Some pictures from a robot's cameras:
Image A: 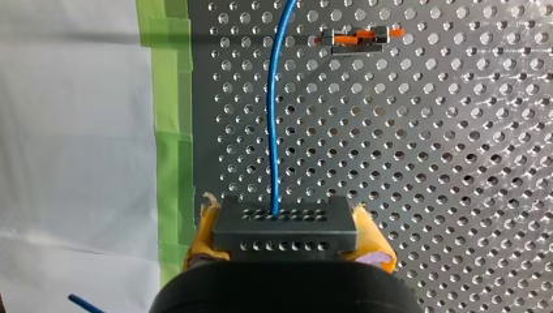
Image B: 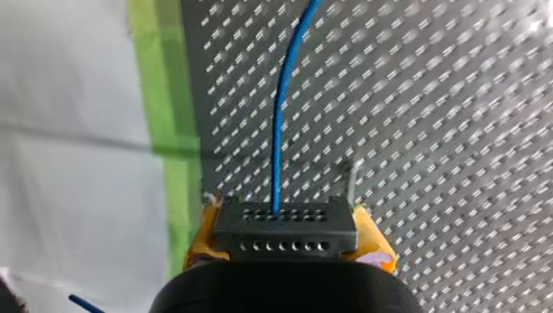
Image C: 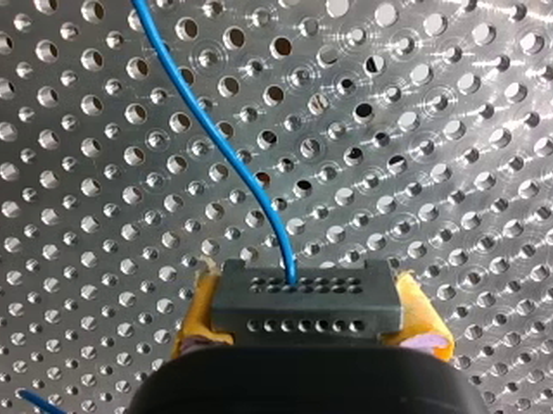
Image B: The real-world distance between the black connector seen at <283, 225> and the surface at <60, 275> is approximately 54 cm.
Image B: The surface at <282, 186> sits 39 cm from the camera.
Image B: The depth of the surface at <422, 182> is 35 cm.
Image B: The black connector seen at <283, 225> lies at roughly 11 cm from the camera.
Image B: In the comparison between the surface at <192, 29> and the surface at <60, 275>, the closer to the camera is the surface at <192, 29>.
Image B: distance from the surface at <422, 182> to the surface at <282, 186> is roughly 13 cm
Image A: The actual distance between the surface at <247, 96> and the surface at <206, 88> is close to 4 cm.
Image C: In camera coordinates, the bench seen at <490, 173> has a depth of 23 cm.
